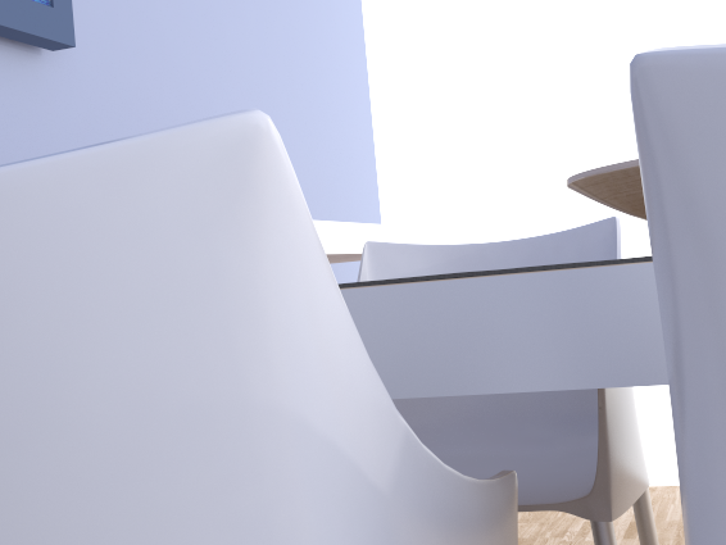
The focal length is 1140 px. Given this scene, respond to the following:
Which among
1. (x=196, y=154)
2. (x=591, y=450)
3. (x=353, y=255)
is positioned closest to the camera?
(x=196, y=154)

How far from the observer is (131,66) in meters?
2.38

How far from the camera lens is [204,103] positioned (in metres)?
2.69

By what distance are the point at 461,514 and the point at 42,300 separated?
11.4 inches

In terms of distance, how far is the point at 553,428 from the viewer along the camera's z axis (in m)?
1.84

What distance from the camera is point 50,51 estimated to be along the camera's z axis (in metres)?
2.10

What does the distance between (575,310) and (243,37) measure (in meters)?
2.42

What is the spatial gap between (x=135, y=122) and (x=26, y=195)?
78.7 inches

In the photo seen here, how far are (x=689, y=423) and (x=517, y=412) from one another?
1.48 meters

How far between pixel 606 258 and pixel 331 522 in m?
1.44

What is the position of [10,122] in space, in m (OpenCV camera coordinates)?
(-0.61, -0.26, 1.97)

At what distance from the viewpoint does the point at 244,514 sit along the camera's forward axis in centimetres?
46

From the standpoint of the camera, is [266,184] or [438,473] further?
[438,473]

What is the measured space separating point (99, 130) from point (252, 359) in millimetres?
1879

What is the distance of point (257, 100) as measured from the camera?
9.78 feet

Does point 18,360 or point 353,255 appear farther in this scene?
point 353,255

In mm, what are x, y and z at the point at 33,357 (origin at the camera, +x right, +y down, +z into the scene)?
(-126, 32, 436)

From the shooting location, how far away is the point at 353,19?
150 inches

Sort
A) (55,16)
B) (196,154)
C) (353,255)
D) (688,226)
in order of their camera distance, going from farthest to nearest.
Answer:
1. (353,255)
2. (55,16)
3. (196,154)
4. (688,226)

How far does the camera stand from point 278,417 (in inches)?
17.9

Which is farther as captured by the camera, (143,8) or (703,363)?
(143,8)

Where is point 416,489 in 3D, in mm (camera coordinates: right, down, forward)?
(26, 105, 553)

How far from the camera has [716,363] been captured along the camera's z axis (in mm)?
395
